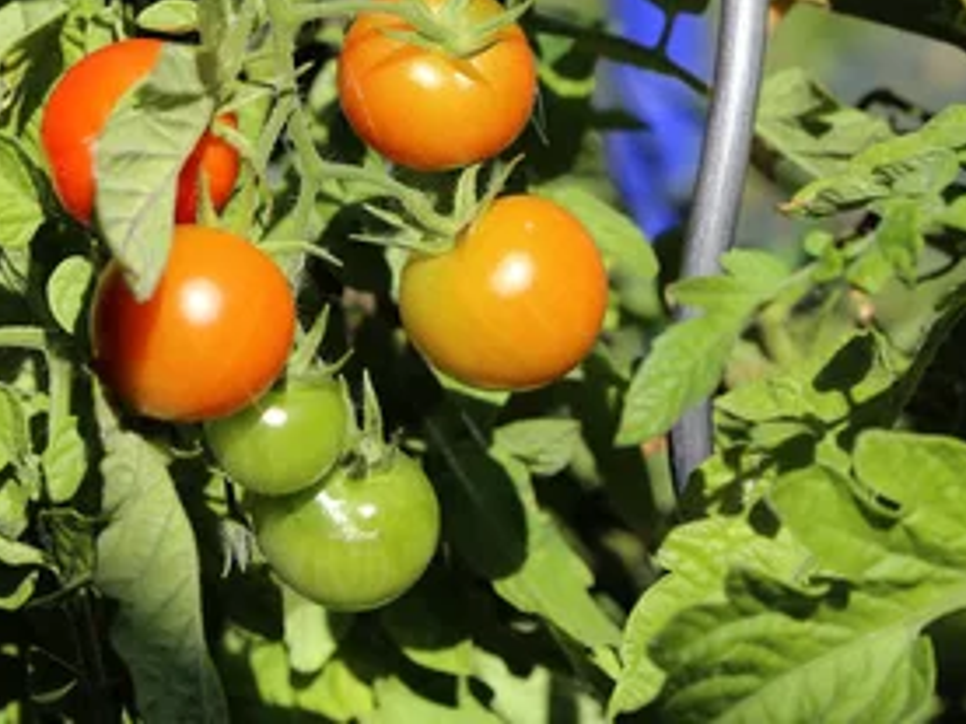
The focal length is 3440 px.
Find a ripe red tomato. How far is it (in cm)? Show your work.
Position in the image: (197, 330)
Endpoints: (106, 382), (281, 278)
Size in pixels = sqrt((281 - 106)**2 + (382 - 278)**2) = 204 px
Real size ~ 3.7 cm
Depth = focal length * real size / size in pixels = 3440 * 3.7 / 204 = 62.4 cm
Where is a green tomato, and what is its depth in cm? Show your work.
Position in the image: (351, 533)
Endpoints: (264, 557), (439, 512)
Size in pixels = sqrt((439 - 264)**2 + (557 - 512)**2) = 181 px
Real size ~ 3.6 cm
Depth = focal length * real size / size in pixels = 3440 * 3.6 / 181 = 68.4 cm
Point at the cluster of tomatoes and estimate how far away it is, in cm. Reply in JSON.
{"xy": [418, 124], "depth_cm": 66.6}
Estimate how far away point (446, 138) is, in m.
0.667
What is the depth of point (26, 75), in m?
0.719
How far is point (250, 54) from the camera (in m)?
0.661
